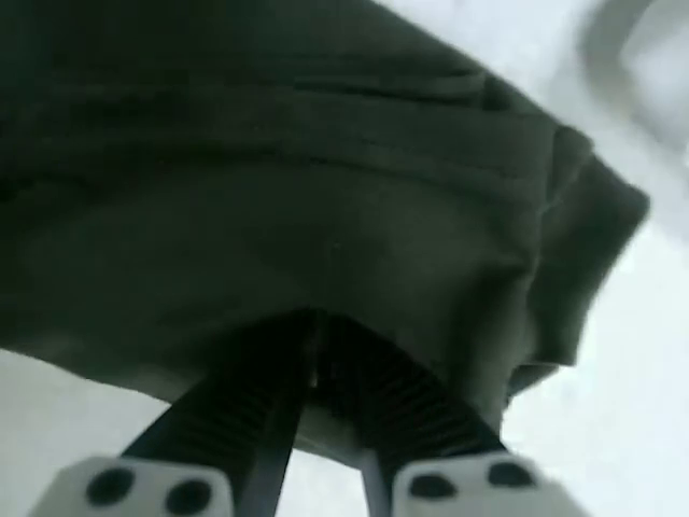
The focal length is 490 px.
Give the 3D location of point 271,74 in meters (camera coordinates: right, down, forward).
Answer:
(-0.016, -0.043, 0.120)

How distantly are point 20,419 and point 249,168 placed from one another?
0.348ft

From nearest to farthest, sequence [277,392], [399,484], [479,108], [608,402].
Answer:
1. [399,484]
2. [277,392]
3. [479,108]
4. [608,402]

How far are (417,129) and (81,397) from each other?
0.409 feet

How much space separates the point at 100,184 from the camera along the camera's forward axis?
4.71 inches

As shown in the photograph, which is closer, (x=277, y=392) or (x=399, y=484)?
(x=399, y=484)

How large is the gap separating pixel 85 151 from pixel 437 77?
8.8 cm

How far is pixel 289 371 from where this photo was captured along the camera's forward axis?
107mm

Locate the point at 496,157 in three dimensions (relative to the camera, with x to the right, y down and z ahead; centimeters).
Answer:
(4.1, -2.4, 12.7)

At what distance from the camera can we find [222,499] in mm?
71

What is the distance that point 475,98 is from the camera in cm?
12.7

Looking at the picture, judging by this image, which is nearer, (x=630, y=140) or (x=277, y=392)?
(x=277, y=392)

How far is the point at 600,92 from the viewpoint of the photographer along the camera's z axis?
13.3cm

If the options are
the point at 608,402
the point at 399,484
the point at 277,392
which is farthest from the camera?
the point at 608,402

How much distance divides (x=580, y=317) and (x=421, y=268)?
4.9 cm

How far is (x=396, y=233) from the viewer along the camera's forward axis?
12.9 cm

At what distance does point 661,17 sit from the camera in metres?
0.128

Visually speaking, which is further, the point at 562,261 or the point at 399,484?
the point at 562,261

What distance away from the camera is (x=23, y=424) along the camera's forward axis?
0.488ft

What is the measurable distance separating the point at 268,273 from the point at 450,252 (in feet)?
0.161

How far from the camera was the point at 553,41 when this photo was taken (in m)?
0.130

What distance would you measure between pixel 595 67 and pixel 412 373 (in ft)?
0.314

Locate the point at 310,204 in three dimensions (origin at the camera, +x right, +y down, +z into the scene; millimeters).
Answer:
(-7, -12, 127)
